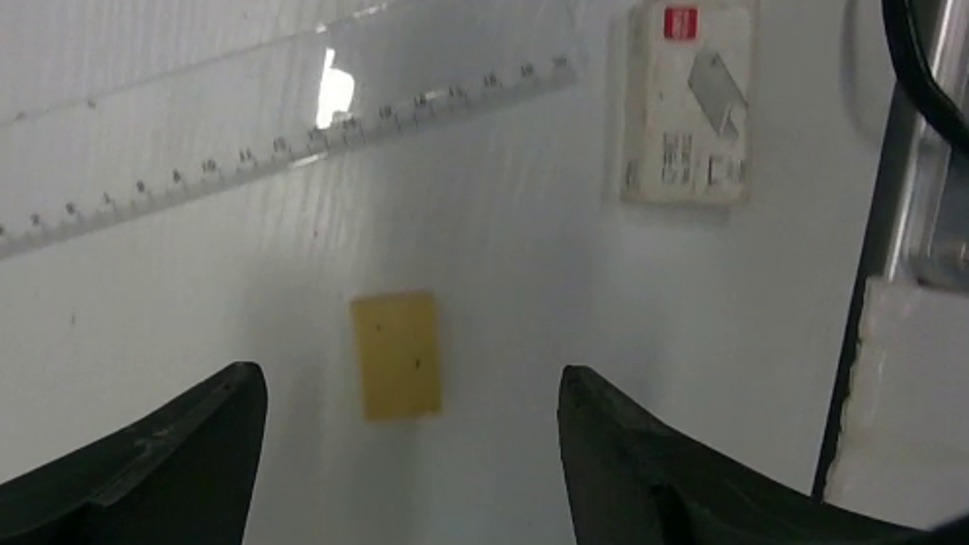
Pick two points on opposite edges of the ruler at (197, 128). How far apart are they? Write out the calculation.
Physical span ≈ 3.3 cm
Edges: (180, 71), (217, 193)
Span in pixels = sqrt((217 - 180)^2 + (193 - 71)^2) = 127 px
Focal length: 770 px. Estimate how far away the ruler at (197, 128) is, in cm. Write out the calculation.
Depth = focal length * physical span / span in pixels = 770 * 3.3 / 127 = 20.0 cm
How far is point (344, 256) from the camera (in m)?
0.209
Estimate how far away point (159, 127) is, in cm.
20.3
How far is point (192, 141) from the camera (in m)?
0.204
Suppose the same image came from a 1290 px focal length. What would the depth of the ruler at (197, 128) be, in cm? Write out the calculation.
Depth = focal length * physical span / span in pixels = 1290 * 3.3 / 127 = 33.5 cm
